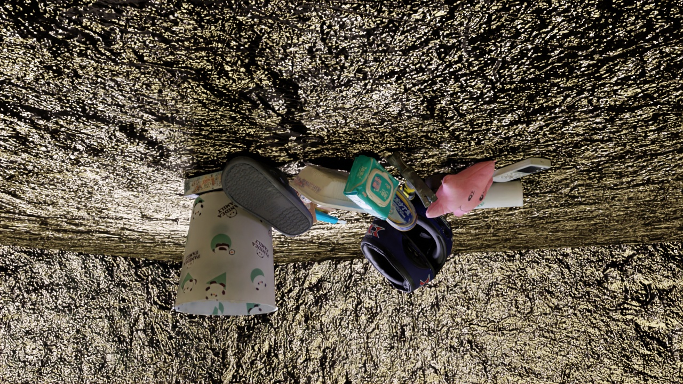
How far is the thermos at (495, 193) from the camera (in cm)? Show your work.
Edge pixels: (474, 207), (523, 204)
Actual span parallel to the image plane ≈ 12.4 cm
Span in pixels = sqrt((523 - 474)^2 + (207 - 204)^2) = 49 px
Focal length ≈ 490 px
Depth = focal length * actual span / span in pixels = 490 * 12.4 / 49 = 124.0 cm
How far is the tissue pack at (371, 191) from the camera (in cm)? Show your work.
Edge pixels: (379, 163), (363, 209)
Actual span parallel to the image plane ≈ 10.1 cm
Span in pixels = sqrt((379 - 363)^2 + (209 - 163)^2) = 49 px
Depth = focal length * actual span / span in pixels = 490 * 10.1 / 49 = 101.0 cm
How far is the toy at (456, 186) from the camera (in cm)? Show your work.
Edge pixels: (426, 216), (494, 161)
Actual span parallel to the image plane ≈ 19.3 cm
Span in pixels = sqrt((494 - 426)^2 + (216 - 161)^2) = 87 px
Depth = focal length * actual span / span in pixels = 490 * 19.3 / 87 = 108.7 cm
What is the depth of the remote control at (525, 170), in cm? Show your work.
Edge pixels: (492, 178), (549, 159)
Actual span parallel to the image plane ≈ 13.4 cm
Span in pixels = sqrt((549 - 492)^2 + (178 - 159)^2) = 60 px
Depth = focal length * actual span / span in pixels = 490 * 13.4 / 60 = 109.4 cm
